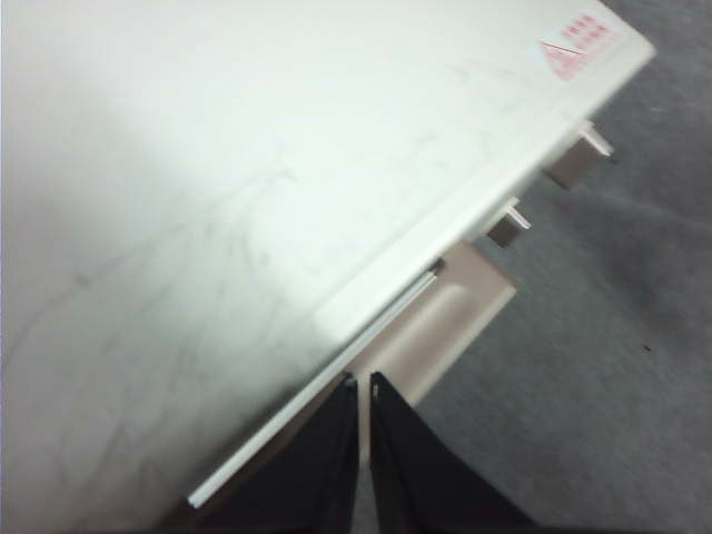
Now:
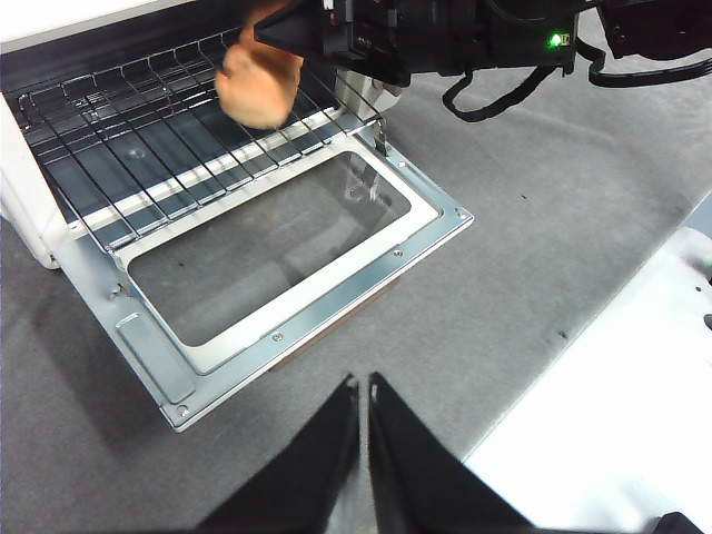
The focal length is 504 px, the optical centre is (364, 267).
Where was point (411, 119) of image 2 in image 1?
hidden
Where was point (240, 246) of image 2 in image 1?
hidden
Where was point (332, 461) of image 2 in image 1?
on the gripper
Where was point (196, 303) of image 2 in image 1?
out of view
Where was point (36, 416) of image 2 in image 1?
out of view
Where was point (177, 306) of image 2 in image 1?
out of view
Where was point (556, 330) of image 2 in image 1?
out of view
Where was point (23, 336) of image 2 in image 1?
out of view
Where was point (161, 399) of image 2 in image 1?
out of view
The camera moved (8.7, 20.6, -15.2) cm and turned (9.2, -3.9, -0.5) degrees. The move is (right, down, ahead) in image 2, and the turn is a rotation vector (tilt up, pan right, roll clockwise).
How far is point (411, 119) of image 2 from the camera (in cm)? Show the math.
Same point in image 1: hidden, so can't triangulate
Estimated depth ≈ 56.7 cm
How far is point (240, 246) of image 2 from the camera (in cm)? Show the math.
Same point in image 1: hidden, so can't triangulate
Estimated depth ≈ 43.3 cm
